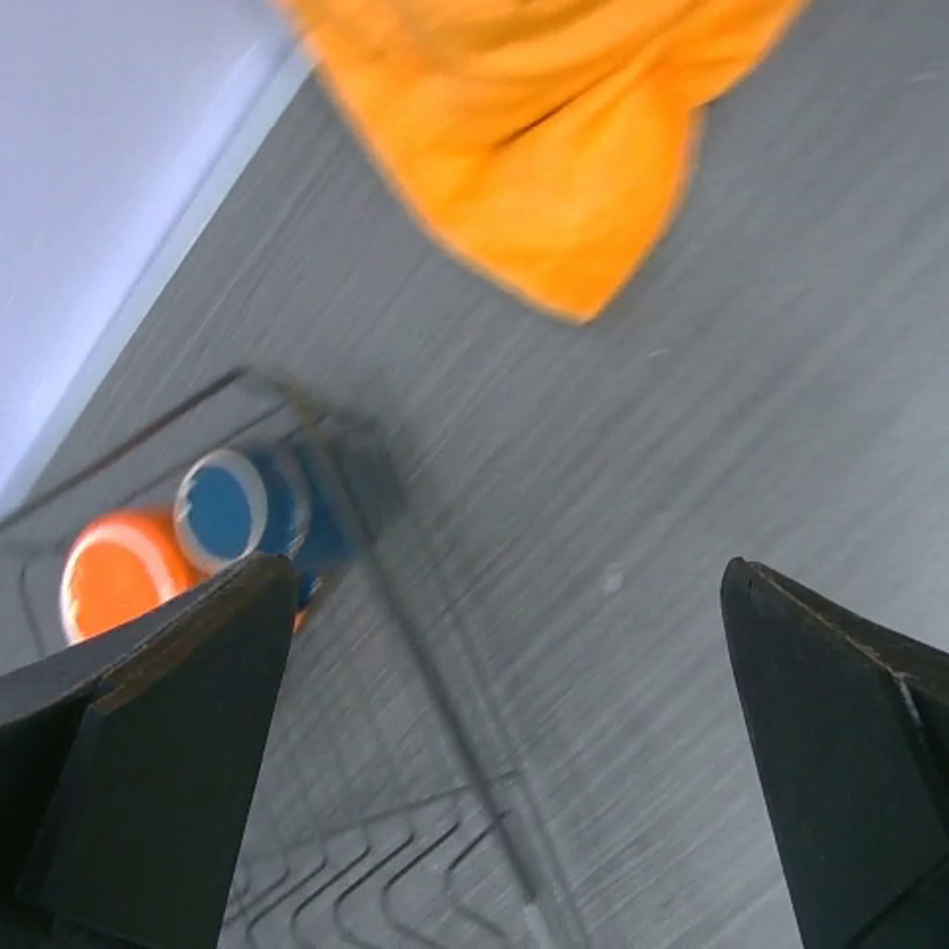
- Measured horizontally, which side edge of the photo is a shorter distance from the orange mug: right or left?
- Left
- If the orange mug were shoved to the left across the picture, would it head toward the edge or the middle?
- The edge
